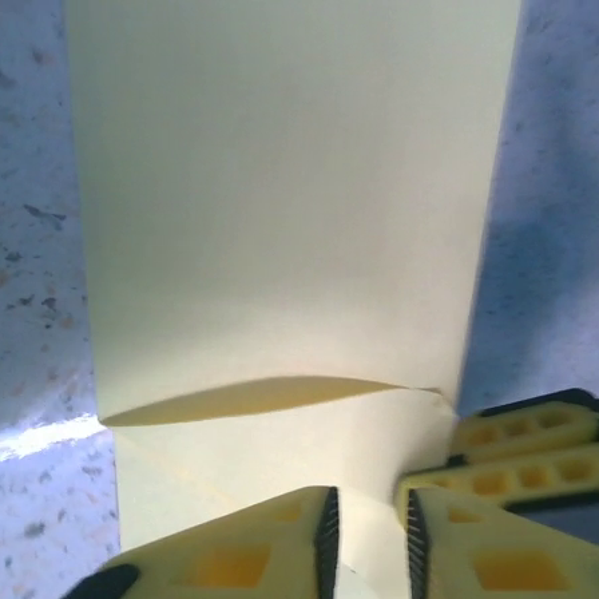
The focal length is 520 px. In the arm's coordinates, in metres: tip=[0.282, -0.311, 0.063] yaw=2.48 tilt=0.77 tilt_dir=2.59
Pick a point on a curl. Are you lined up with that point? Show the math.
Curl: at (273, 399)
Going straight down, the gripper lands at: (220, 395)
Offset right in the picture: about 0.015 m
Offset up in the picture: about -0.006 m
Picture right, in the arm's axes = (cos(yaw), sin(yaw)) = (cos(2.48), sin(2.48)) = (-0.789, 0.614)
Picture up, in the arm's axes = (-sin(yaw), cos(yaw)) = (-0.614, -0.789)
Move = offset right * picture right + offset up * picture up = 0.015 * (-0.789, 0.614) + (-0.006) * (-0.614, -0.789) = (-0.008, 0.014) m
Goal = tip + move = (0.282, -0.311) + (-0.008, 0.014) = (0.274, -0.297) m
Distance to move = sqrt((-0.008)^2 + 0.014^2) = 0.016 m
Lined up (within 0.02 m)? 0.016 < 0.02, so yes
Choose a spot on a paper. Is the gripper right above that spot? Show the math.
Paper: at (286, 202)
Going straight down, the gripper lands at: (220, 395)
Offset right in the picture: about 0.023 m
Offset up in the picture: about 0.045 m
Picture right, in the arm's axes = (cos(yaw), sin(yaw)) = (cos(2.48), sin(2.48)) = (-0.789, 0.614)
Picture up, in the arm's axes = (-sin(yaw), cos(yaw)) = (-0.614, -0.789)
Move = offset right * picture right + offset up * picture up = 0.023 * (-0.789, 0.614) + 0.045 * (-0.614, -0.789) = (-0.046, -0.021) m
Goal = tip + move = (0.282, -0.311) + (-0.046, -0.021) = (0.236, -0.332) m
Distance to move = sqrt((-0.046)^2 + (-0.021)^2) = 0.051 m
Lined up (within 0.02 m)? 0.051 >= 0.02, so no
